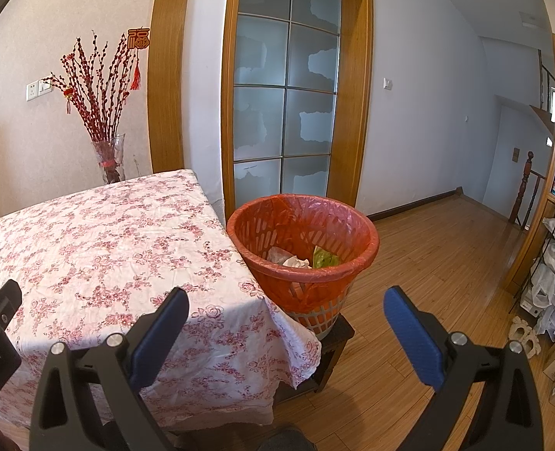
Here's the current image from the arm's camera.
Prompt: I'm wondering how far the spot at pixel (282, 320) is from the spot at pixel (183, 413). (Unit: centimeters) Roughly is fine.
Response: 31 centimeters

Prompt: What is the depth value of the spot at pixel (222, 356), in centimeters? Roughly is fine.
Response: 28 centimeters

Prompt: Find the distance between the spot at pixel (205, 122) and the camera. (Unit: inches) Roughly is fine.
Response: 41 inches

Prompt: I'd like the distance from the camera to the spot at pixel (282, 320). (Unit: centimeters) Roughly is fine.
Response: 28 centimeters

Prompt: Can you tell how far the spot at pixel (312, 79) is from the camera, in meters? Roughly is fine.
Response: 1.49 meters

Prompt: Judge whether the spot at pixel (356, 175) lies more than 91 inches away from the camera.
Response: no

